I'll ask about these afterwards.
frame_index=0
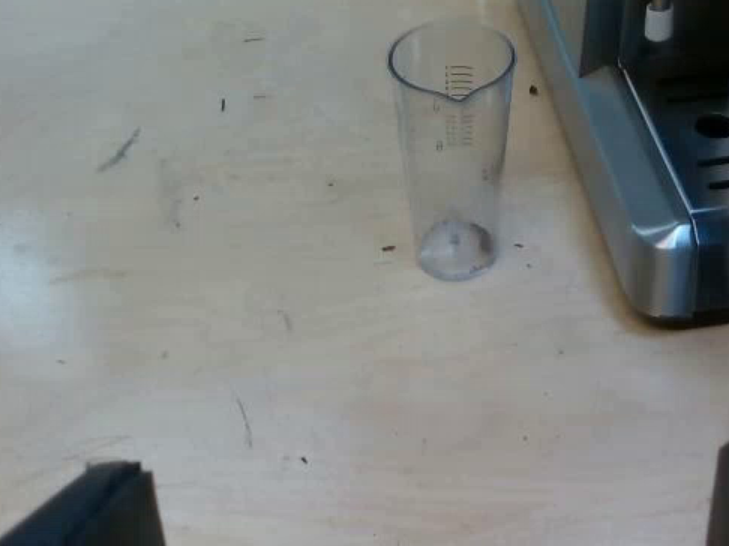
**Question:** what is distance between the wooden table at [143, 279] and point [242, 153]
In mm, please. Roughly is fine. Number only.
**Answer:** 103

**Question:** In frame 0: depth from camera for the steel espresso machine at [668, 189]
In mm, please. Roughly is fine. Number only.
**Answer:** 392

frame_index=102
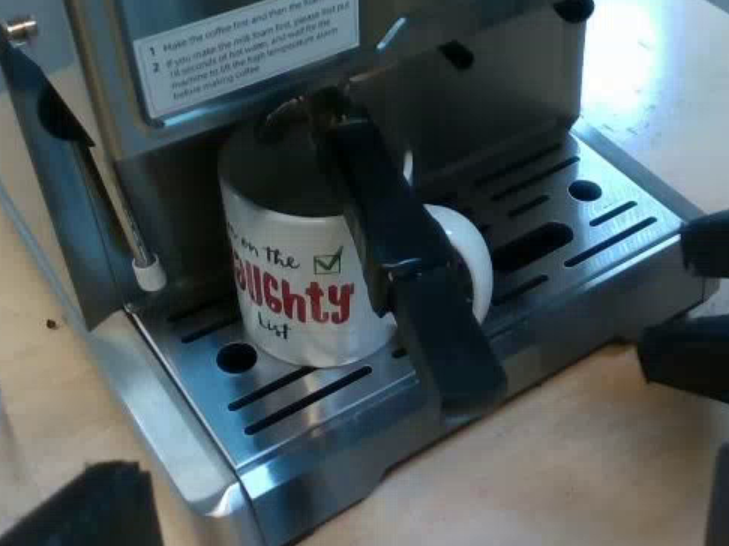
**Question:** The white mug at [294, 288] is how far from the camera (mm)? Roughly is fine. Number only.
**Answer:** 381

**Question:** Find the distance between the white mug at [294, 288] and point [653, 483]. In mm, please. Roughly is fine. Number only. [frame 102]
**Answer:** 207

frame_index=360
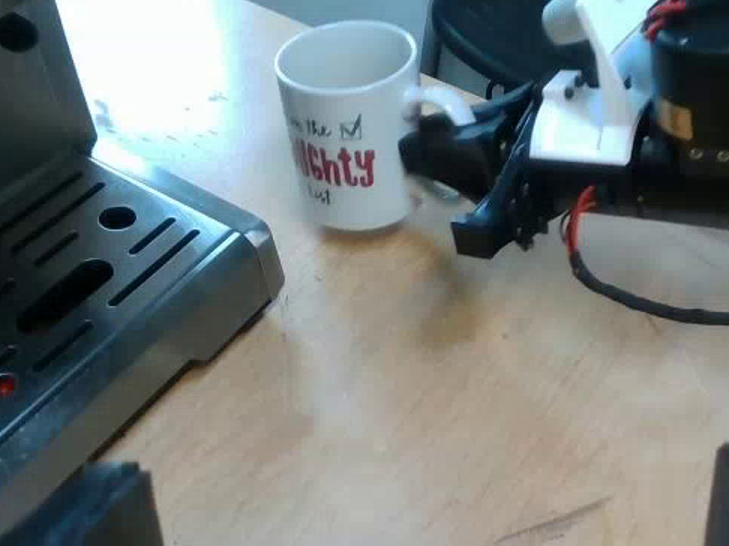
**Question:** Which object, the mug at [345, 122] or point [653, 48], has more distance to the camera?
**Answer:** mug at [345, 122]

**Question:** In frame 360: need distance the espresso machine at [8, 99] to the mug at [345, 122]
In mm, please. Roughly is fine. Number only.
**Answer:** 167

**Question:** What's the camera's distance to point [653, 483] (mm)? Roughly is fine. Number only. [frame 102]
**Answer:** 443

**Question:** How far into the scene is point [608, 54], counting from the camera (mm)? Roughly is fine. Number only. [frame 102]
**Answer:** 709

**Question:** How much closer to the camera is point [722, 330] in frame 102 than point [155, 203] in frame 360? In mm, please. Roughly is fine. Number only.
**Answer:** 194

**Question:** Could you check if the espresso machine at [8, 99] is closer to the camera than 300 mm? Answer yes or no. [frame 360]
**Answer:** No.

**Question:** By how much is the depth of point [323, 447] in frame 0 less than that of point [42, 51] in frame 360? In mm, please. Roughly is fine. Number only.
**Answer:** 90

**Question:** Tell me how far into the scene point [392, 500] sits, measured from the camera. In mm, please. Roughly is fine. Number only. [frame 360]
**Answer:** 443

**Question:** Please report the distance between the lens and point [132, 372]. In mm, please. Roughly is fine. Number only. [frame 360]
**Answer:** 434

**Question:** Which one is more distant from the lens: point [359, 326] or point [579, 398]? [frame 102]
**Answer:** point [579, 398]

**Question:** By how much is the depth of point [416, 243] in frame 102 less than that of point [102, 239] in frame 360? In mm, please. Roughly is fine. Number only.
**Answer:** 197

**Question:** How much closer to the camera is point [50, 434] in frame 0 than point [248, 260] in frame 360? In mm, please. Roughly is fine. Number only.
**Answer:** 85

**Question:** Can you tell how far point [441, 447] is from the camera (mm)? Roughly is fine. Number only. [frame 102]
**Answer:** 456

